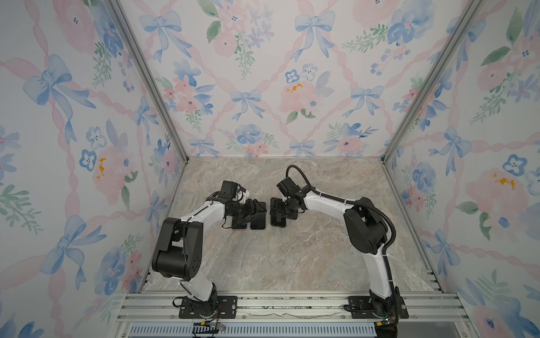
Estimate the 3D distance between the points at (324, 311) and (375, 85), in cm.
95.7
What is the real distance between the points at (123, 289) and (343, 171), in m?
1.116
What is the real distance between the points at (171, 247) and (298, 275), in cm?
52.7
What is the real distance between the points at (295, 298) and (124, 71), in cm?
105.1
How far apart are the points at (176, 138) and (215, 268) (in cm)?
70.6
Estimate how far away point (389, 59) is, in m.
0.857
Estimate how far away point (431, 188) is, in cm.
91.2
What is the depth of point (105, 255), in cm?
66.9
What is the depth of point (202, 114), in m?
1.051
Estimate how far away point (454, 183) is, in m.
0.794
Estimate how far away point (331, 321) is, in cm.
73.9
